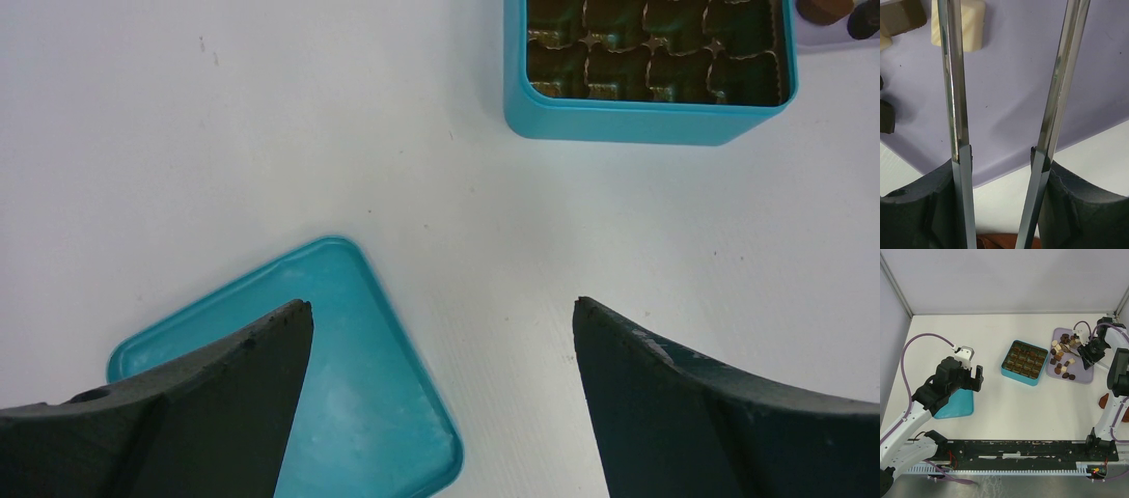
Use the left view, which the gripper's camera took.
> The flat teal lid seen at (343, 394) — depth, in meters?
about 0.304 m
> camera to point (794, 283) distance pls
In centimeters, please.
about 32.9 cm
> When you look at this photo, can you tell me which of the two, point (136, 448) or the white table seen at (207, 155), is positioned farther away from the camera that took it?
the white table seen at (207, 155)
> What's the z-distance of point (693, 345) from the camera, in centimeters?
about 32.0 cm
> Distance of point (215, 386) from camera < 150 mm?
yes
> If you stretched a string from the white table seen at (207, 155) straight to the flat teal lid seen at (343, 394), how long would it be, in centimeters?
about 19.7 cm
